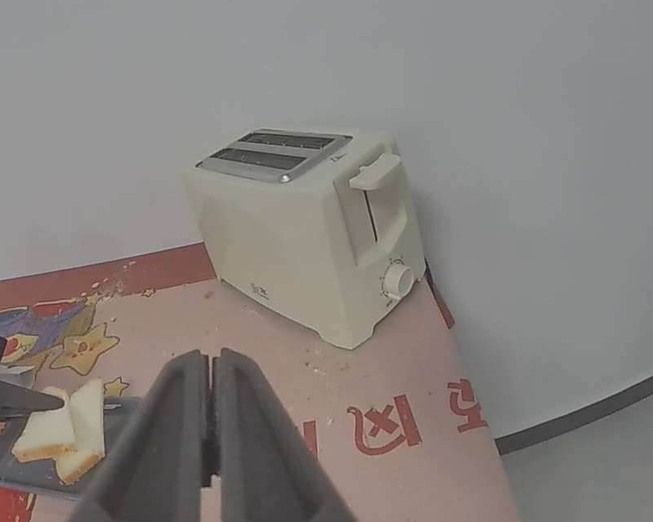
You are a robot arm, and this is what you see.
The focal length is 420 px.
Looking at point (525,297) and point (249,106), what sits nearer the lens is point (249,106).
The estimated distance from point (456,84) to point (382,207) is 9 inches.
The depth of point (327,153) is 15 inches.
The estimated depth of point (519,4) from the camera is 18 inches.
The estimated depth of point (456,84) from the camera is 20 inches.
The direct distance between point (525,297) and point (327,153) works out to 19 inches.
